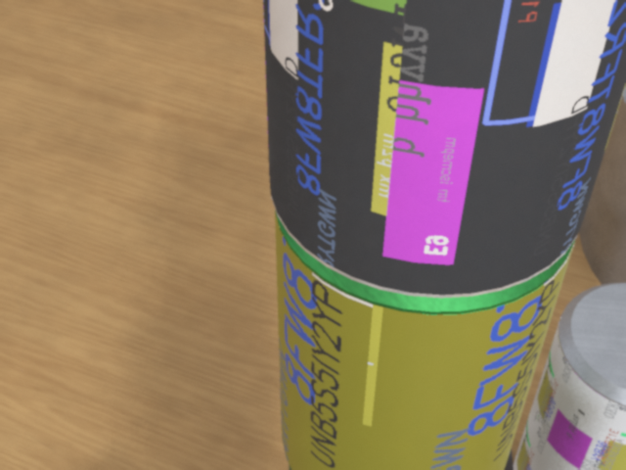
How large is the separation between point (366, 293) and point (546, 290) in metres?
0.04

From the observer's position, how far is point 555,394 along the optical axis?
36.3 cm

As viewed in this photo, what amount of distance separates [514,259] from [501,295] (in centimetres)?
1.6

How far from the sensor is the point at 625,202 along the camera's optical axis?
0.49 m

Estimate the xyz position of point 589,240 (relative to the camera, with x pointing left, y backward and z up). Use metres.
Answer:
(-0.171, -0.542, -0.003)

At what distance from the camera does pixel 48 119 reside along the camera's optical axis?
64.6 cm

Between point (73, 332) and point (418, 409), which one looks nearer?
point (418, 409)

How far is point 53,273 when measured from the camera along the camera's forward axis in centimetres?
53.7

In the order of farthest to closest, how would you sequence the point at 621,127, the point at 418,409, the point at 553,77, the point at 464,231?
1. the point at 621,127
2. the point at 418,409
3. the point at 464,231
4. the point at 553,77

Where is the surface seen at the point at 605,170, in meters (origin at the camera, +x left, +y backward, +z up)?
(-0.170, -0.507, 0.037)

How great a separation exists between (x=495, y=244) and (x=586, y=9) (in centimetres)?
5.1

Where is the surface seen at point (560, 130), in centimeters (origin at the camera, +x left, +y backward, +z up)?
(-4.4, -15.6, 1.9)

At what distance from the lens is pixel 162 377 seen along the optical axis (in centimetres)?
48.2

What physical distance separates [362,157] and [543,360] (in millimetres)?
363

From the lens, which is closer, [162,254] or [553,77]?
[553,77]

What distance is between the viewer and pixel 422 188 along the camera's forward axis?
161 mm

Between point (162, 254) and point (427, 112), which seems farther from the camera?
point (162, 254)

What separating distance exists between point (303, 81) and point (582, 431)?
0.25 m

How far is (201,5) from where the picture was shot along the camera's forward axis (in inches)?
30.11

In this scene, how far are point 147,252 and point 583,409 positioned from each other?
30.0cm

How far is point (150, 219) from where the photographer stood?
22.50 inches

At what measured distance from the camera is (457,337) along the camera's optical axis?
0.641ft

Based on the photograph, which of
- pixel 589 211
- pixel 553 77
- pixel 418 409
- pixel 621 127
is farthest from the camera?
pixel 589 211
